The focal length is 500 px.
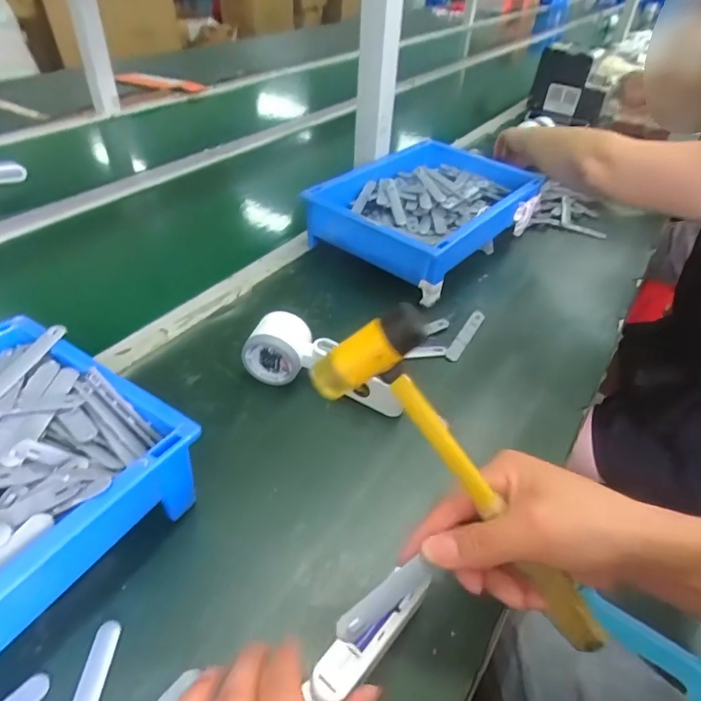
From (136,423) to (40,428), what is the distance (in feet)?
0.203

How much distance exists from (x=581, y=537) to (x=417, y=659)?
0.146 m

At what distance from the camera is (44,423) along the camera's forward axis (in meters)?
0.350

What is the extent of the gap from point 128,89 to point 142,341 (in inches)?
40.81

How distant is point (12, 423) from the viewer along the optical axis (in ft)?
1.120

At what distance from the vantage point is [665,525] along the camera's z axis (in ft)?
0.928

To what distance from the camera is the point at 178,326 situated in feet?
1.834

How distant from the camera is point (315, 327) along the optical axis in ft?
1.915

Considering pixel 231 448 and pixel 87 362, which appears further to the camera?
pixel 231 448

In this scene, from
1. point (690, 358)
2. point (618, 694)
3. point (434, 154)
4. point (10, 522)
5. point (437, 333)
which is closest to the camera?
point (10, 522)

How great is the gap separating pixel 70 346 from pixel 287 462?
0.202 metres

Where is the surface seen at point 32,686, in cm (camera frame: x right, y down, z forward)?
(-19.3, 20.4, 30.3)

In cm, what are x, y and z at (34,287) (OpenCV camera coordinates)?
(-86.0, -17.1, 135.4)

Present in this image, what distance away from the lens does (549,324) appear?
2.044ft

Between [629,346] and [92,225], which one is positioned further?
[92,225]

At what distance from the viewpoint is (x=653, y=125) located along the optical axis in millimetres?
1216

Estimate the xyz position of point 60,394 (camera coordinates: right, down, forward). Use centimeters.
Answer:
(-21.3, 3.2, 36.5)

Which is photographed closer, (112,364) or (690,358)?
(112,364)

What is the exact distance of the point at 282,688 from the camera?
241 mm

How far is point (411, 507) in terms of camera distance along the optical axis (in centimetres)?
42.3

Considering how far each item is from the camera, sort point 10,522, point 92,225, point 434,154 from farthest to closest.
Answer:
point 92,225
point 434,154
point 10,522

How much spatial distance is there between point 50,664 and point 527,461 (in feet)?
1.066

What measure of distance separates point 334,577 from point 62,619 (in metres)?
0.187
